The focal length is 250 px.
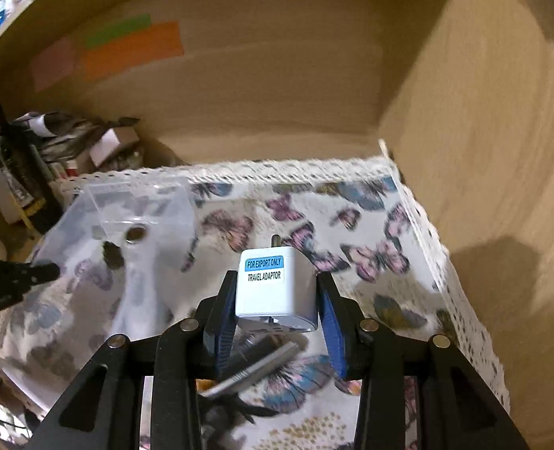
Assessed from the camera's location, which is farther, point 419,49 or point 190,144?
point 190,144

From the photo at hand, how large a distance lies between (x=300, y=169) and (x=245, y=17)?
25.1 cm

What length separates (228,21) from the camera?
26.5 cm

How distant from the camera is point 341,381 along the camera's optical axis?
0.535 ft

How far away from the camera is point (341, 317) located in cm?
8.0

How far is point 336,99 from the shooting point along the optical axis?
352 mm

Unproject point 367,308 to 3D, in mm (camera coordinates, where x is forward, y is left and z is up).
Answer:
(212, -85, -78)

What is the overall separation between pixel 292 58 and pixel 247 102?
103 millimetres

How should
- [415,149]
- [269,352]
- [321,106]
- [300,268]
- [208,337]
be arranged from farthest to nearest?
[321,106]
[415,149]
[269,352]
[300,268]
[208,337]

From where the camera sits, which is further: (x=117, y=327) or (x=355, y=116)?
(x=355, y=116)

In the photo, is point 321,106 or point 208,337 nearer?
point 208,337

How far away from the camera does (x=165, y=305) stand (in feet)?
0.719

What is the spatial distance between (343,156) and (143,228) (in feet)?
1.133

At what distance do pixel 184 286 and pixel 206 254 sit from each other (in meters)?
0.047

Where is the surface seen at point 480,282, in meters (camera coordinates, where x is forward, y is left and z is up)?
(0.148, -0.168, -0.049)

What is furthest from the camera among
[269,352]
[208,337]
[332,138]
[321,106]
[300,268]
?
[332,138]

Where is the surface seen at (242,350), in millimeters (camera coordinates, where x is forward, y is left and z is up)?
(176, 27, -100)

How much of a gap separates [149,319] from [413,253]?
280 mm

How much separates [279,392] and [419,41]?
0.382 m

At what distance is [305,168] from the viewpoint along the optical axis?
0.347 metres

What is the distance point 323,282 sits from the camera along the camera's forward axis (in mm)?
103

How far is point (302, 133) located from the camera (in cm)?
39.7

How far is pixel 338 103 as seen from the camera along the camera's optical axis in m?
0.356
